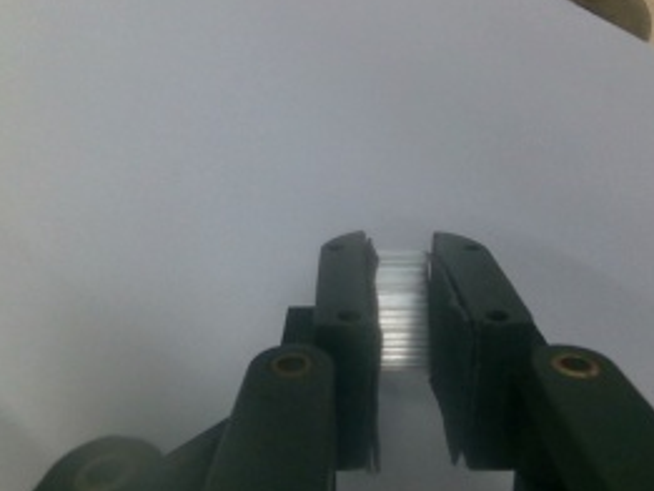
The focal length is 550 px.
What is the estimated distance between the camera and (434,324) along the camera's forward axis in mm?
89

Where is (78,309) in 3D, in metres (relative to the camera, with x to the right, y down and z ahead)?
(-0.056, 0.014, 0.125)

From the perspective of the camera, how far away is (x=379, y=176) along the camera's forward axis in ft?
0.438

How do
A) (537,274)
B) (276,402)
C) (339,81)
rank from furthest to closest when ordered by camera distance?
(339,81)
(537,274)
(276,402)

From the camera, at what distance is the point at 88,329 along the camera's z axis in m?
0.124

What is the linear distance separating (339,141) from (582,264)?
6.5 centimetres

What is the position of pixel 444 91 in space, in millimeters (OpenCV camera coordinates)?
(31, -41, 142)

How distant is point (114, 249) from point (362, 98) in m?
0.072

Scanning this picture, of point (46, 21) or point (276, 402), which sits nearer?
point (276, 402)

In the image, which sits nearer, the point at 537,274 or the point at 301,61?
the point at 537,274

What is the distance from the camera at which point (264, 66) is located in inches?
5.79

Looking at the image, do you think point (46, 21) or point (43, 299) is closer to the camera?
point (43, 299)

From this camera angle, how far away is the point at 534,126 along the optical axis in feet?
0.448

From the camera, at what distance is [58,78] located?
149 millimetres

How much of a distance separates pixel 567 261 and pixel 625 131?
0.040 meters

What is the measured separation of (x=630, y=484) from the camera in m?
0.047

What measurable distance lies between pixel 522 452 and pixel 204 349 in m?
0.073

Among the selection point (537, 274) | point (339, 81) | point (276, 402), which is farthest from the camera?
point (339, 81)

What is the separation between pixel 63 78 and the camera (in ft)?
0.488

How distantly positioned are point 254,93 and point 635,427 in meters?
0.118

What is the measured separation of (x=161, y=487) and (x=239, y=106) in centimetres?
10.7

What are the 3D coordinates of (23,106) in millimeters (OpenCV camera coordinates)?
(-80, -37, 146)

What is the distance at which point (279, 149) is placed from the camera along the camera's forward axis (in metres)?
0.138
